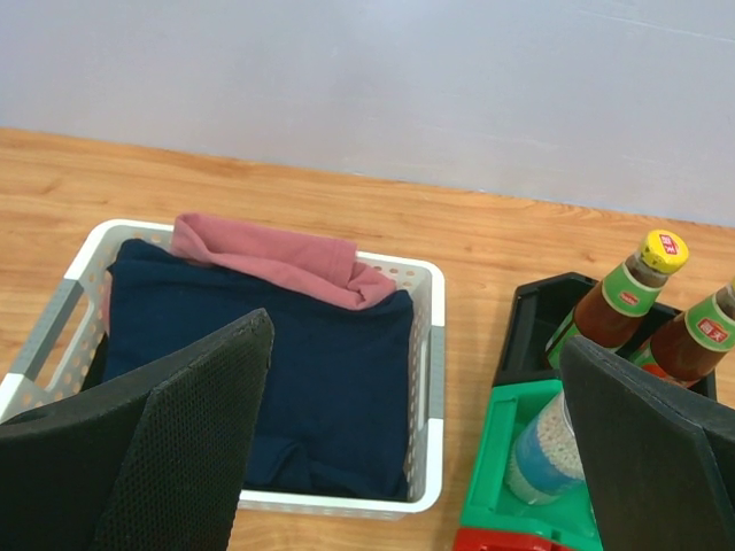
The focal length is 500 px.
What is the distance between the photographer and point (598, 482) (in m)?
0.114

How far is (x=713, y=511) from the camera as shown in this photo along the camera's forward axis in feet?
0.225

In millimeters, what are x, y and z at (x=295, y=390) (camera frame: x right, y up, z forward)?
(-55, -91, 396)

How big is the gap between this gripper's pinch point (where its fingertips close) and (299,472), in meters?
0.226

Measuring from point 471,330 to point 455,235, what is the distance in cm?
12.7

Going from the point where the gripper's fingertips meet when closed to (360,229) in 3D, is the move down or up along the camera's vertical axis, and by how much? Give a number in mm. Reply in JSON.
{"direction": "up", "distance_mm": 73}

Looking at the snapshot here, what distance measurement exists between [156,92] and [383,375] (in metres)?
0.396

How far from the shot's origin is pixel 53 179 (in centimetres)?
57.3

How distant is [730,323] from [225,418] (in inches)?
14.62

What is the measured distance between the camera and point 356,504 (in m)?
0.319

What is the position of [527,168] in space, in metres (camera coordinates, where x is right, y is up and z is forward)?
(0.196, 0.131, 0.590)

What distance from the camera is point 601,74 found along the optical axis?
48.5 centimetres

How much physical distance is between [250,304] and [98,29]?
0.320 m

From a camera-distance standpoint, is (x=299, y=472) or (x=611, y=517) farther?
(x=299, y=472)

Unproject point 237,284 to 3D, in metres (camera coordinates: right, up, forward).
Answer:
(-0.105, -0.007, 0.420)

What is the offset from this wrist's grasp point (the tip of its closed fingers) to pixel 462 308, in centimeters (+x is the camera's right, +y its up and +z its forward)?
(8.5, -1.5, 36.8)

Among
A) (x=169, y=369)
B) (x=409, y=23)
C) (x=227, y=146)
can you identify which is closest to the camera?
(x=169, y=369)

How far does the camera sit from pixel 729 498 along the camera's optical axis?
6.5 cm

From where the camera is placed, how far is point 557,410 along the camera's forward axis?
320 millimetres

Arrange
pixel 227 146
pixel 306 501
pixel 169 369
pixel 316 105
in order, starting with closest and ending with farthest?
1. pixel 169 369
2. pixel 306 501
3. pixel 316 105
4. pixel 227 146

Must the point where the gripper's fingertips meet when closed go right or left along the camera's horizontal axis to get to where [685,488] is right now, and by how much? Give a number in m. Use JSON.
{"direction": "right", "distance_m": 0.038}

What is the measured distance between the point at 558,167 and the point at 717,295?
0.926ft

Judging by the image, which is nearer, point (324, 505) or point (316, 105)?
point (324, 505)

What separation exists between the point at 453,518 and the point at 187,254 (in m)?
0.304

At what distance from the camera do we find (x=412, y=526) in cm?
38.8

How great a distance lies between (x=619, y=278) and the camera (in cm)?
36.2

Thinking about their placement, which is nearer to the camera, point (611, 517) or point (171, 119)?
point (611, 517)
